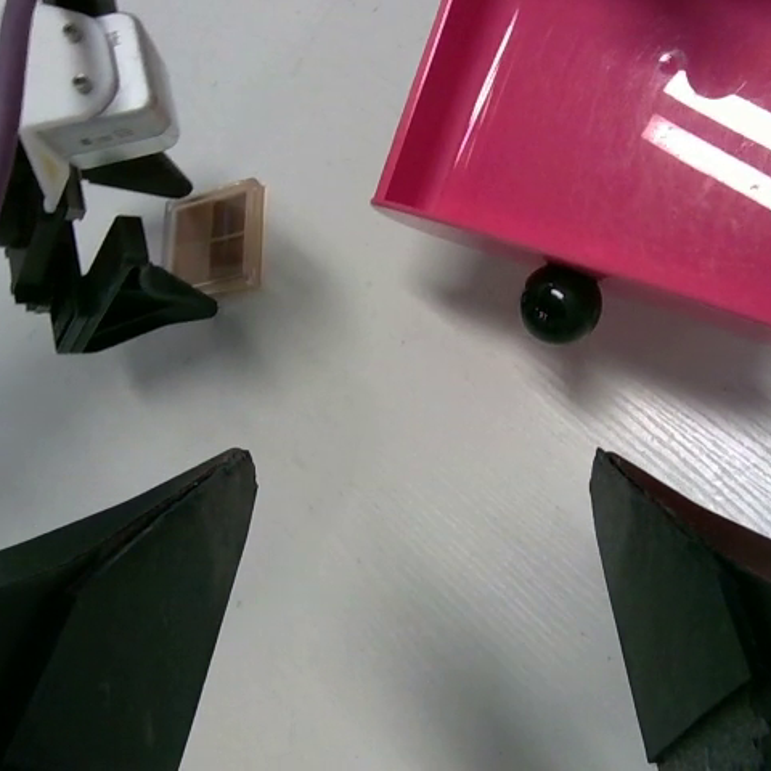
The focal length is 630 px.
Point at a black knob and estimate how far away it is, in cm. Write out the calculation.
Pixel: (561, 305)
Endpoints: (521, 304), (601, 304)
Apparent size = 601 - 521 = 80 px
Physical size ~ 2.9 cm
Distance from the camera = focal length * physical size / apparent size = 630 * 2.9 / 80 = 22.8 cm
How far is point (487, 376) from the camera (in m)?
0.304
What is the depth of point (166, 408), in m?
0.370
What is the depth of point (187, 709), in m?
0.112
